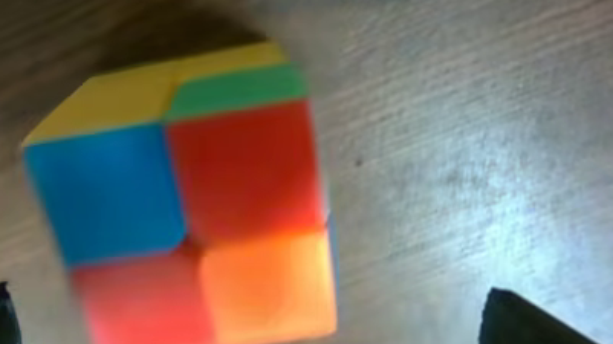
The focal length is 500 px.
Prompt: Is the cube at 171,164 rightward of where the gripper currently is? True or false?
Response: false

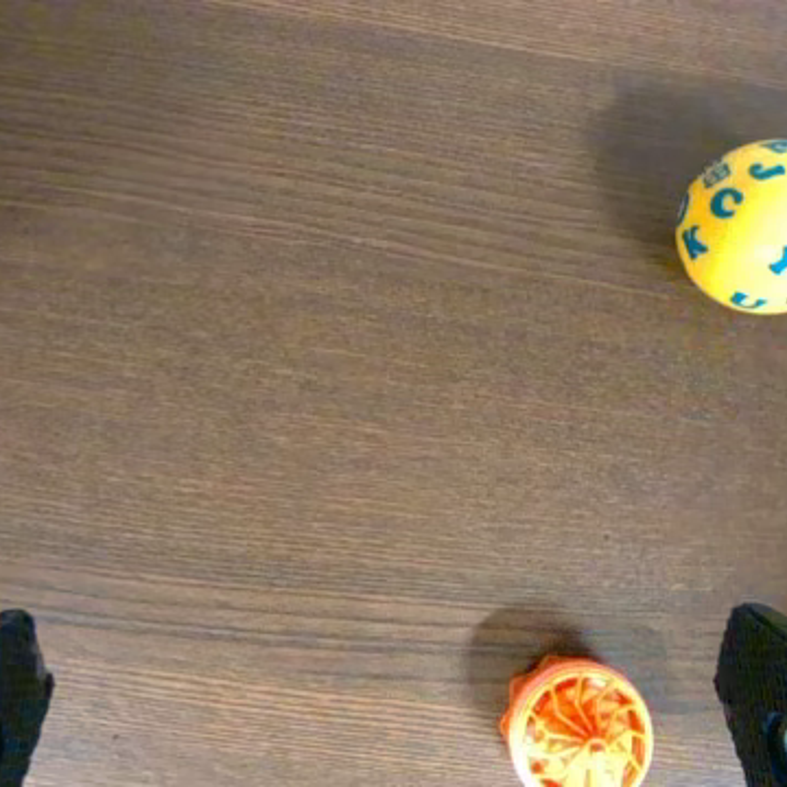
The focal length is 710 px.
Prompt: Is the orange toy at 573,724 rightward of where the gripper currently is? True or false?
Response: true

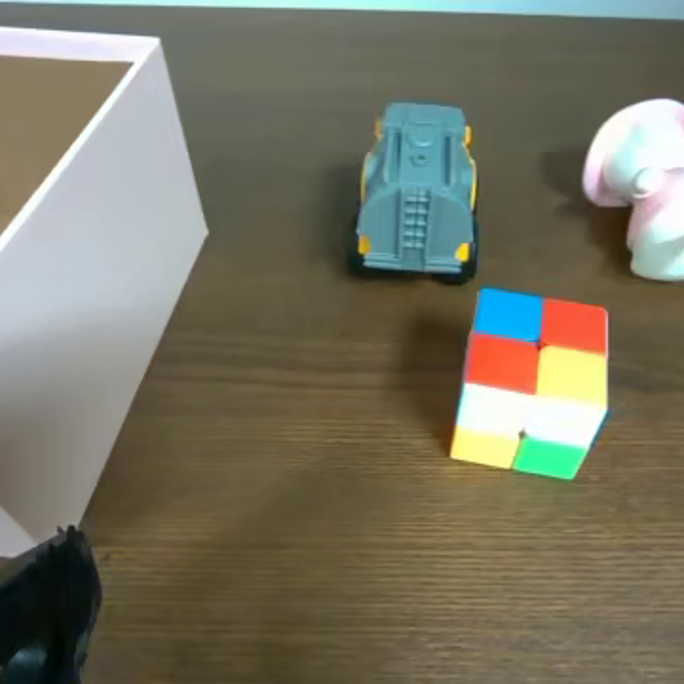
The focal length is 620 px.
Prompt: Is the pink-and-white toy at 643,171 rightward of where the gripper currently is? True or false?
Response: true

